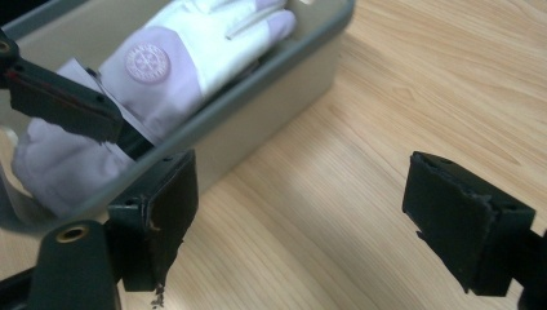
The round pale-purple badge at (147, 58): how wide? In cm, please. Answer in a sentence.
A gripper closing on the round pale-purple badge at (147, 58) needs an opening of about 3.1 cm.
